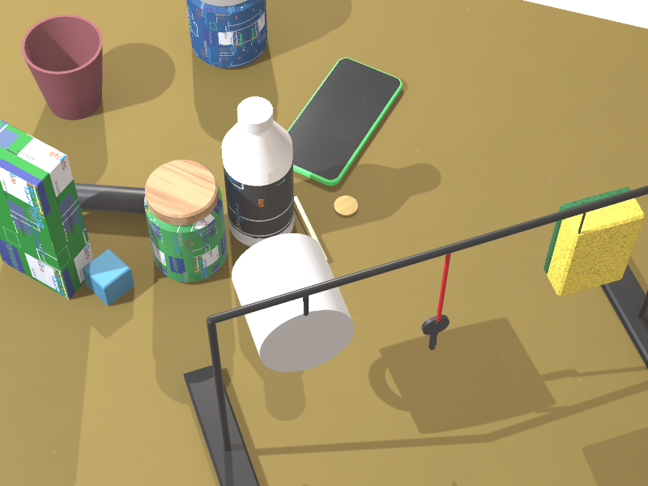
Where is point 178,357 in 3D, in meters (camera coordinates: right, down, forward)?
(-0.128, 0.101, 1.122)

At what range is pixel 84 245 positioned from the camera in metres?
1.133

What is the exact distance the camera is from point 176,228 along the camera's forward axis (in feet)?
3.589

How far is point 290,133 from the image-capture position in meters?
1.256

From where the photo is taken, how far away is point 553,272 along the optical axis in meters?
1.040

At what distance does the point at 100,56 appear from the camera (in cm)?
122.6

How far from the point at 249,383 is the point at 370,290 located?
144 millimetres

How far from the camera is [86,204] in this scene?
1.194m

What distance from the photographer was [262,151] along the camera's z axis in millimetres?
1088

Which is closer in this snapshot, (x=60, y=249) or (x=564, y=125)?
(x=60, y=249)

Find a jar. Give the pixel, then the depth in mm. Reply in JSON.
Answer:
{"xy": [185, 220], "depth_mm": 1085}

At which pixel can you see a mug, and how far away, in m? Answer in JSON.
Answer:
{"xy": [287, 321], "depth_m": 0.929}

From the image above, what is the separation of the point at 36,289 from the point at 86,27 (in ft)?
0.876

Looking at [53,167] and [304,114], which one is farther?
[304,114]

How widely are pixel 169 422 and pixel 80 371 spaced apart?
0.095 meters

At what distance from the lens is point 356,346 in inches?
44.47

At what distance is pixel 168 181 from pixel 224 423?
0.725 feet

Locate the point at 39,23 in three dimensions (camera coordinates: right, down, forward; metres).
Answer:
(-0.275, -0.213, 1.237)

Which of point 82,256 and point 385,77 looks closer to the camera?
point 82,256
